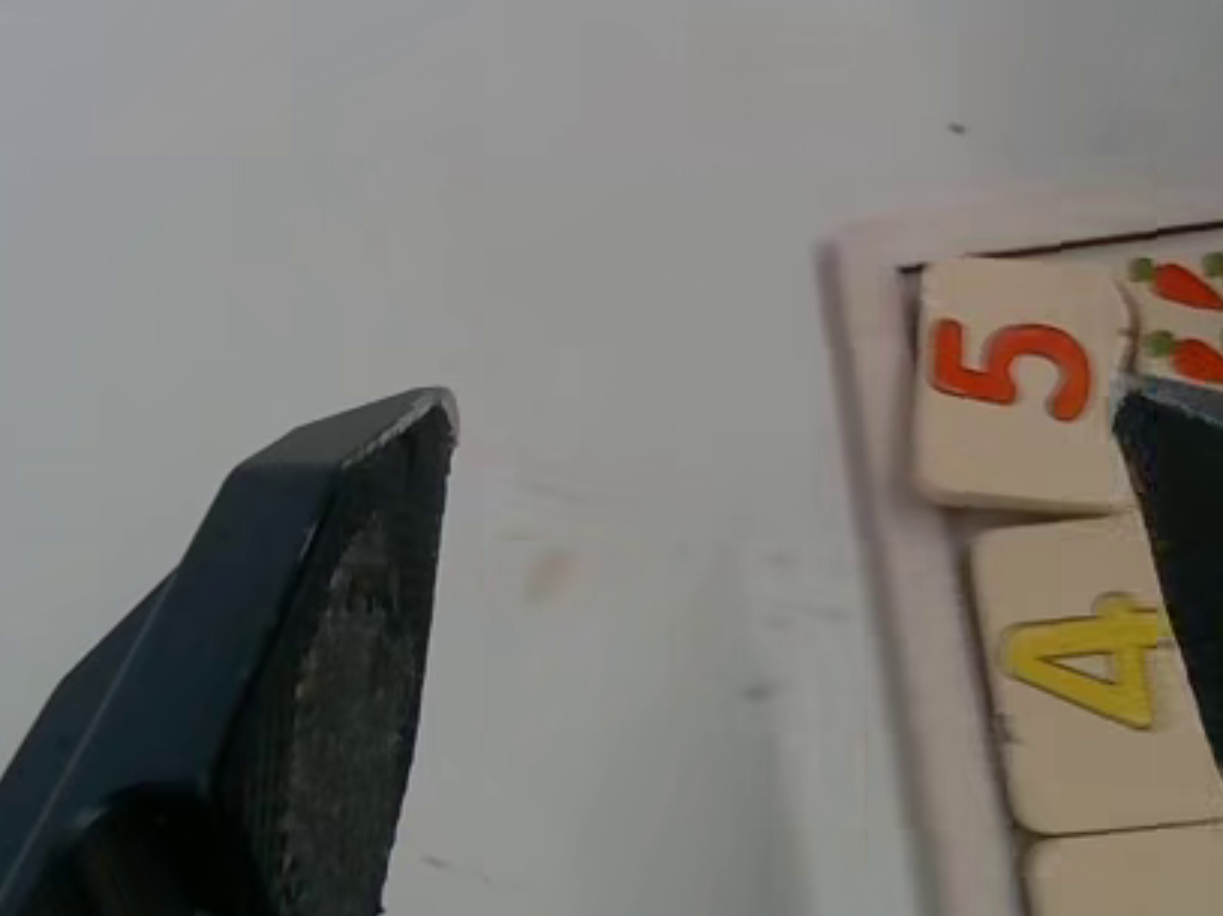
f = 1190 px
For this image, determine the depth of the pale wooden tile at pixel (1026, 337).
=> 165 mm
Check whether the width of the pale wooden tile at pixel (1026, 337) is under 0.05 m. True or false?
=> True
